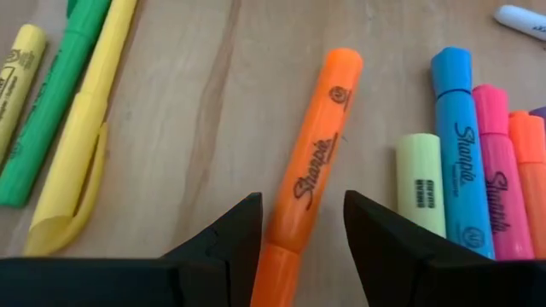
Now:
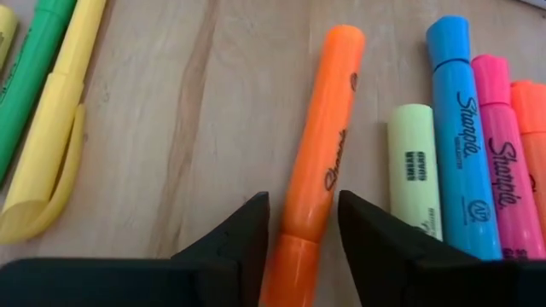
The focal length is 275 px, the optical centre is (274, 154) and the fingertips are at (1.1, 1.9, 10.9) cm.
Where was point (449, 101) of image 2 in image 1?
[449, 130]
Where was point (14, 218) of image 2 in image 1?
[41, 233]
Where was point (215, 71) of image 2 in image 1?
[232, 92]
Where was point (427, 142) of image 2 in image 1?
[436, 171]
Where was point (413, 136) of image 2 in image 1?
[423, 164]
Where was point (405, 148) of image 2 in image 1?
[415, 176]
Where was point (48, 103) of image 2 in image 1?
[74, 123]
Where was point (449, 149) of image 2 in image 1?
[446, 177]
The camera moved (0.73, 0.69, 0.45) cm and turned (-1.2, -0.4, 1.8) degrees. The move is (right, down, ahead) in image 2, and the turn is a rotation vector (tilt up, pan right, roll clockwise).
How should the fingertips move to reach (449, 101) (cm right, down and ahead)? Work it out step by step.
Match in image 1: (449, 130)
Lens distortion: small
With the camera's turn undone = (449, 130) rotated by (1.2, 0.4, -1.8) degrees = (451, 119)
Shift in y = 119 - 101 = 18 px
Pixels from centre = 119 - 154 = -35 px
Depth = (focal length * move down - pixels from centre * move ahead) / shift = (275 * 0.69 - (-35) * 0.45) / 18 = (189.75 - (-15.75)) / 18 = 205.5 / 18 = 11.4 cm
Right of the camera = (x - centre x) * depth / focal length = (449 - 274) * 11.4 / 275 = 7.3 cm
Down from the camera = (y - centre y) * depth / focal length = (101 - 154) * 11.4 / 275 = -2.2 cm
Offset = (right, down, depth) - fingertips = (7.3, -2.2, 11.4) - (1.1, 1.9, 10.9) = (6.2, -4.1, 0.5) cm
Is that point where the fingertips would close? no
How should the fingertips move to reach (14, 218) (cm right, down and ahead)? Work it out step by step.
Match in image 1: (41, 233)
Lens distortion: small
With the camera's turn undone = (41, 233) rotated by (1.2, 0.4, -1.8) degrees = (48, 234)
Shift in x = 48 - 14 = 34 px
Pixels from centre = 48 - 274 = -226 px
Depth = (focal length * move right - pixels from centre * move ahead) / shift = (275 * 0.73 - (-226) * 0.45) / 34 = (200.75 - (-101.7)) / 34 = 302.45 / 34 = 8.9 cm
Right of the camera = (x - centre x) * depth / focal length = (14 - 274) * 8.9 / 275 = -8.4 cm
Down from the camera = (y - centre y) * depth / focal length = (218 - 154) * 8.9 / 275 = 2.1 cm
Offset = (right, down, depth) - fingertips = (-8.4, 2.1, 8.9) - (1.1, 1.9, 10.9) = (-9.5, 0.2, -2.0) cm
Is that point where the fingertips would close? no
